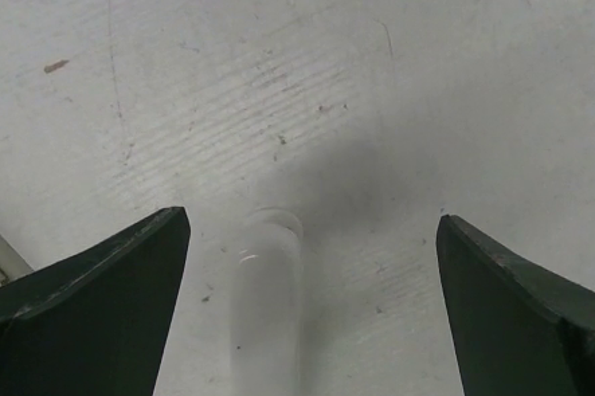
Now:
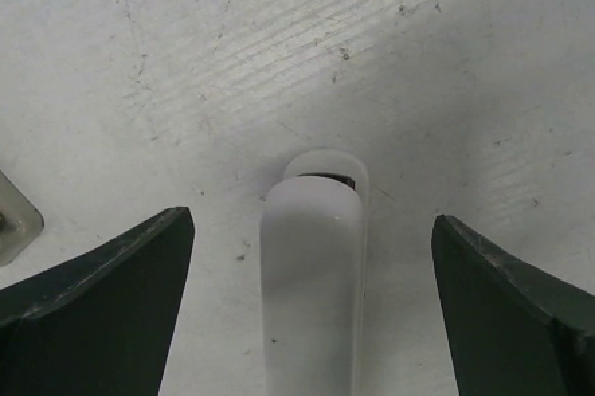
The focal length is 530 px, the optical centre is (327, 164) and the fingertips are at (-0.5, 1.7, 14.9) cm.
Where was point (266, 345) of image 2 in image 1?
[232, 356]
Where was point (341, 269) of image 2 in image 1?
[289, 288]
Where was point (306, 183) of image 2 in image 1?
[262, 228]
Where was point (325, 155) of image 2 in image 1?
[271, 213]
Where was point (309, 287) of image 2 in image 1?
[265, 303]
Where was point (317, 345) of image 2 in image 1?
[272, 351]
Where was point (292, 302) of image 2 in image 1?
[253, 315]
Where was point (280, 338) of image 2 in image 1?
[243, 345]
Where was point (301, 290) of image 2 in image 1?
[260, 305]
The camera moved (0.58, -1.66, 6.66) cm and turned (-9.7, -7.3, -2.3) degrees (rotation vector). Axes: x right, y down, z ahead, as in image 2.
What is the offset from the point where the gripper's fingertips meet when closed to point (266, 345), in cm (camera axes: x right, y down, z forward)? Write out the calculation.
Match in image 1: (232, 356)
Lens distortion: small
Without the rotation = (232, 356) rotated by (9.7, 7.3, 2.3) degrees = (298, 255)
Disparity in y = 255 - 345 = -90 px
Pixels from centre = 255 - 164 = 91 px
Depth = (focal length × move down - pixels from centre × move ahead) / disparity = (530 × (-1.66) - 91 × 6.66) / (-90) = (-879.8 - 606.06) / (-90) = -1485.86 / (-90) = 16.5 cm
Right of the camera = (x - centre x) × depth / focal length = (266 - 327) × 16.5 / 530 = -1.9 cm
Down from the camera = (y - centre y) × depth / focal length = (345 - 164) × 16.5 / 530 = 5.6 cm
From the fingertips = (right, down, depth) - fingertips = (-1.9, 5.6, 16.5) - (-0.5, 1.7, 14.9) = (-1.4, 3.9, 1.6) cm
Between the fingers? no
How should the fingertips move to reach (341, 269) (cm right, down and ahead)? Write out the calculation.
Match in image 1: (289, 288)
Lens distortion: small
Without the rotation = (289, 288) rotated by (9.7, 7.3, 2.3) degrees = (354, 196)
Disparity in y = 196 - 269 = -73 px
Pixels from centre = 196 - 164 = 32 px
Depth = (focal length × move down - pixels from centre × move ahead) / disparity = (530 × (-1.66) - 32 × 6.66) / (-73) = (-879.8 - 213.12) / (-73) = -1092.92 / (-73) = 15.0 cm
Right of the camera = (x - centre x) × depth / focal length = (341 - 327) × 15.0 / 530 = 0.4 cm
Down from the camera = (y - centre y) × depth / focal length = (269 - 164) × 15.0 / 530 = 3.0 cm
From the fingertips = (right, down, depth) - fingertips = (0.4, 3.0, 15.0) - (-0.5, 1.7, 14.9) = (0.9, 1.3, 0.1) cm
Between the fingers? yes
